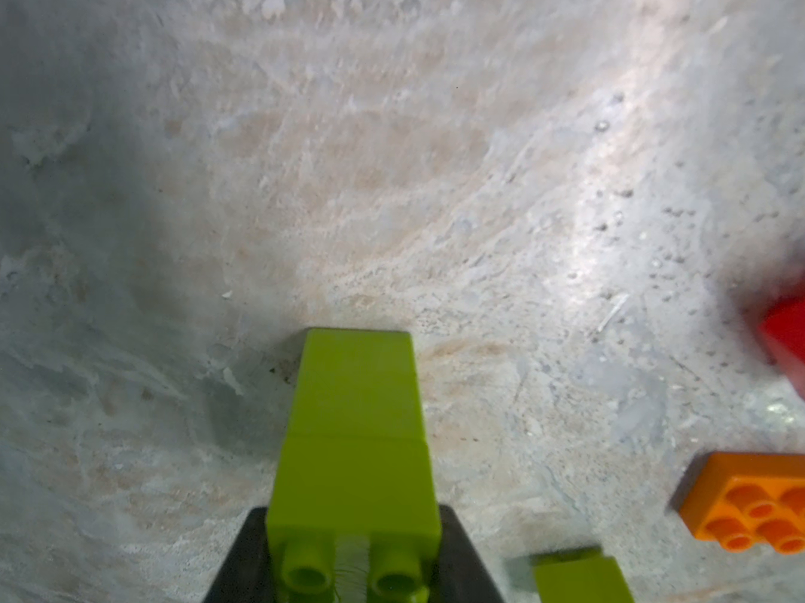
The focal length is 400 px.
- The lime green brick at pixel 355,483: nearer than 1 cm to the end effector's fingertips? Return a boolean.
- False
